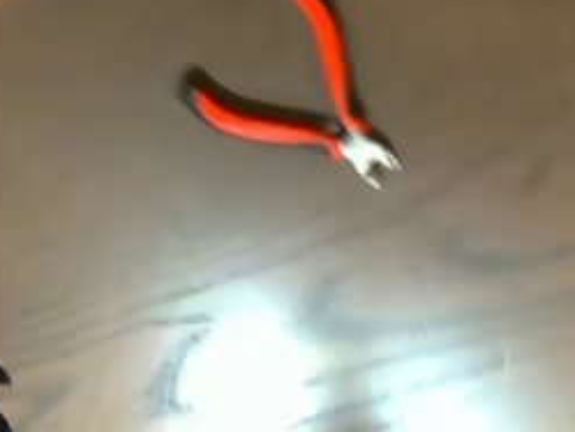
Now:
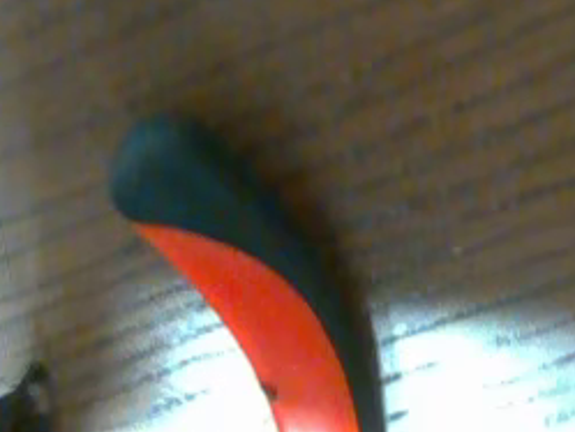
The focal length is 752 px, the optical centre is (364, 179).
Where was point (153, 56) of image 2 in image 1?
out of view
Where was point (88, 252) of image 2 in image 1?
[265, 14]
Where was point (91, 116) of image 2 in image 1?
out of view
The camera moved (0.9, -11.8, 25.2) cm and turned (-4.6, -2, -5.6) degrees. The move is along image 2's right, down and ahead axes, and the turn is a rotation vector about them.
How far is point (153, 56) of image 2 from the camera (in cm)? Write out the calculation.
Same point in image 1: out of view, so can't triangulate
Estimated depth ≈ 8.5 cm
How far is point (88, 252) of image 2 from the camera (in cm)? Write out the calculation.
Same point in image 1: (265, 14)
Lens distortion: small
Corrected for the turn = (265, 14) rotated by (4.6, 2, 5.6) degrees = (310, -58)
Parallax in y = -58 − 252 = -310 px
Pixels from centre = -58 − 179 = -237 px
Depth = (focal length × move down − pixels from centre × move ahead) ÷ parallax = (752 × (-11.8) − (-237) × 25.2) ÷ (-310) = (-8873.6 − (-5972.4)) ÷ (-310) = -2901.2 ÷ (-310) = 9.4 cm
